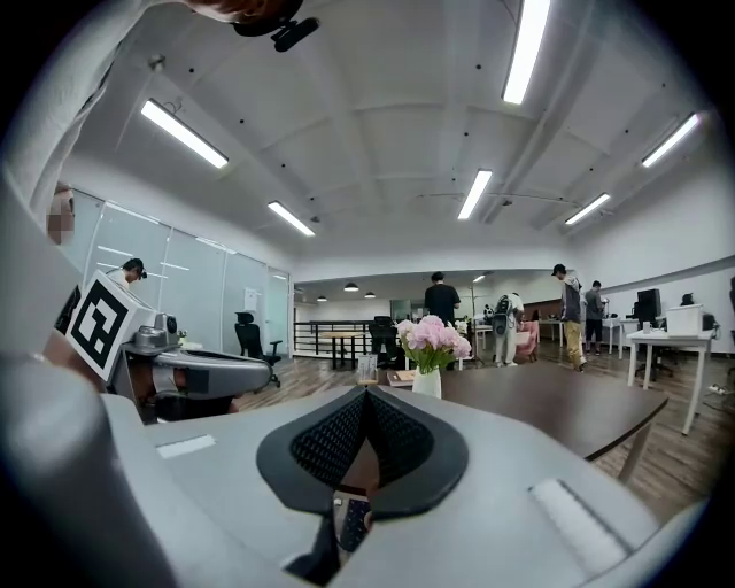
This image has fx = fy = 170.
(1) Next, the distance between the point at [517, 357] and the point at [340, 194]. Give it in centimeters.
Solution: About 503.3 cm.
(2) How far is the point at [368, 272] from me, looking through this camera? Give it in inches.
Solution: Its depth is about 164.6 in.
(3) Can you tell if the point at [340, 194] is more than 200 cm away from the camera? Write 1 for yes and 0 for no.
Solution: 1
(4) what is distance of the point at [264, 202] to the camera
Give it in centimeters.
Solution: 318.0 cm.
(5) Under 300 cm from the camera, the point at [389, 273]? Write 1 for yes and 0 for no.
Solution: 0
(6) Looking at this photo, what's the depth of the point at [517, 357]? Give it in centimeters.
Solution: The depth is 282.8 cm.
